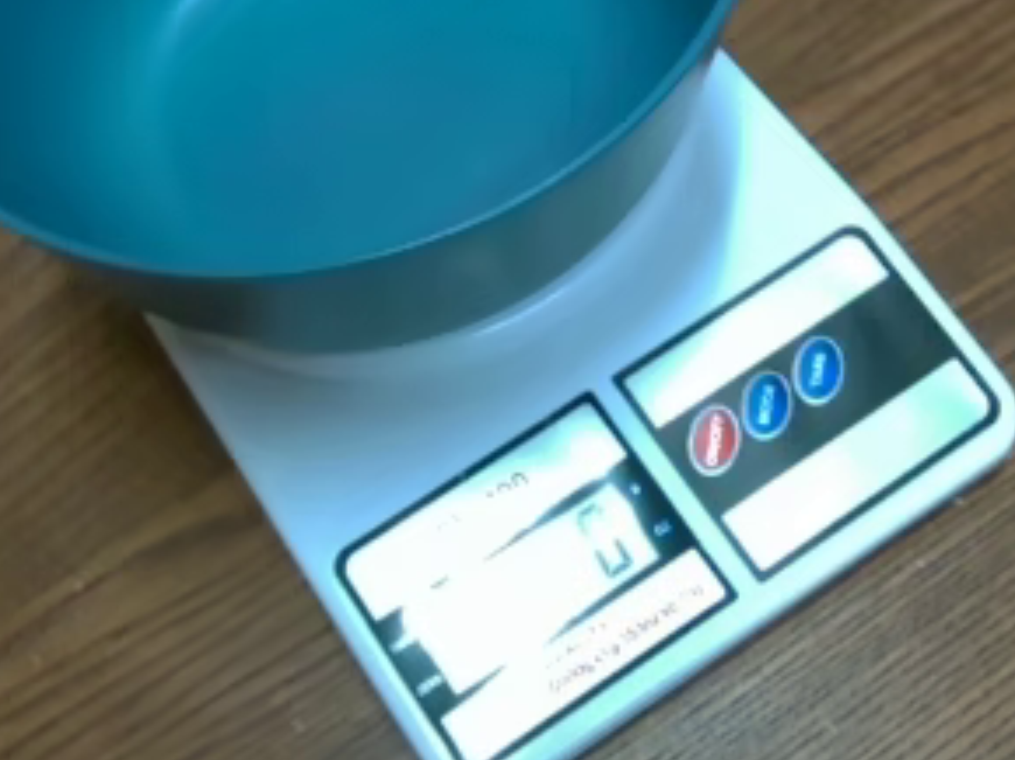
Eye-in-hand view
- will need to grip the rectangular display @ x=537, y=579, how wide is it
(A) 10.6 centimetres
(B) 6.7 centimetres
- (B) 6.7 centimetres
